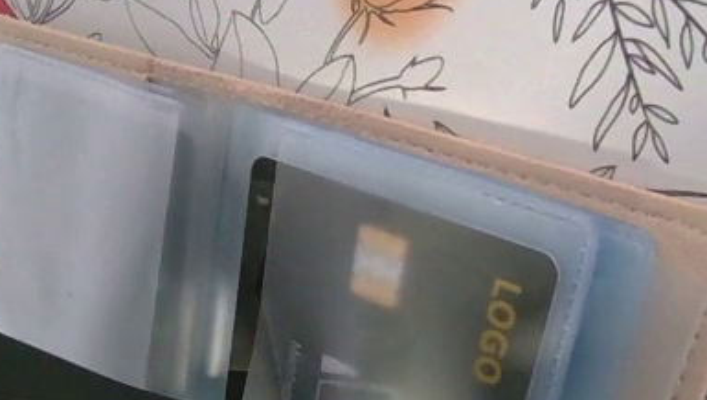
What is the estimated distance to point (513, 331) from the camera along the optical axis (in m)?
0.11

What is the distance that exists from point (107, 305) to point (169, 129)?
0.04m

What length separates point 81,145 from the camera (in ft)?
0.47

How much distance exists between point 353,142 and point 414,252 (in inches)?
0.78

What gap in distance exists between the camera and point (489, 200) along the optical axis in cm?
10.8

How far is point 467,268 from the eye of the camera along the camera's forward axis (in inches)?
4.31

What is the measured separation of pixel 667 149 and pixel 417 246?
3.6cm

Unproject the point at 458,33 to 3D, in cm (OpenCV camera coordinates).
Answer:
(1.5, -2.3, 11.5)

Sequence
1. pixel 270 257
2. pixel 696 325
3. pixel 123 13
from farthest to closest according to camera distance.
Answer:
pixel 123 13, pixel 270 257, pixel 696 325

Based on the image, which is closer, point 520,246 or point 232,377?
point 520,246

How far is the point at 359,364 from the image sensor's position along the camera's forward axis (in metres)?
0.12

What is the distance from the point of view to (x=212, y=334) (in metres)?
0.14

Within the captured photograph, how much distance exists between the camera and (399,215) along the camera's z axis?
11.5cm

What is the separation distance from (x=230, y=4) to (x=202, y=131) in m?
0.02

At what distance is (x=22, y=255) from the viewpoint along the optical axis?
0.522 ft

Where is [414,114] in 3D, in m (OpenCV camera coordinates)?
(0.009, -0.013, 0.121)

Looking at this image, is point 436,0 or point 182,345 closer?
point 436,0

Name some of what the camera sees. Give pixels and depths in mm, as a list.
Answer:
- black card [454,327]: 111 mm
- card holder [693,312]: 99 mm
